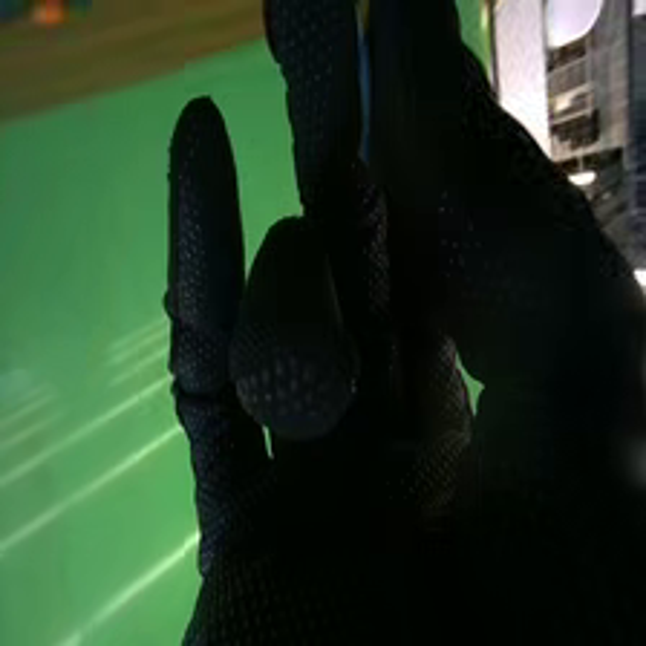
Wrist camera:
How far away does the point at (102, 157) sit from the point where this was shot? Reply in plain English.
=> The range from the camera to the point at (102, 157) is 64.8 centimeters.
distance from camera to the point at (102, 200)? Reply in plain English.
=> The camera is separated from the point at (102, 200) by 65.3 centimeters.
From the camera, how far is the point at (145, 30)? Reply in plain English.
=> From the lens, the point at (145, 30) is about 28.3 centimeters away.
Estimate, in the real 3D scene, the distance from the point at (145, 30) to the point at (76, 240). Reply in plain English.
=> In the real scene, the point at (145, 30) and the point at (76, 240) are separated by 49.8 centimeters, point to point.
So how far away from us is the point at (116, 188) in this picture? Reply in plain English.
=> The distance from the camera to the point at (116, 188) is 66.2 centimeters.
Between the point at (96, 180) and the point at (235, 41), which is further from where the shot was taken? Reply in plain English.
=> Measured from the camera, the farther of the point at (235, 41) and the point at (96, 180) is the point at (96, 180).
Distance from the point at (96, 180) to the point at (102, 200)? Reply in plain English.
=> Between the point at (102, 200) and the point at (96, 180), the distance is 2.4 centimeters.
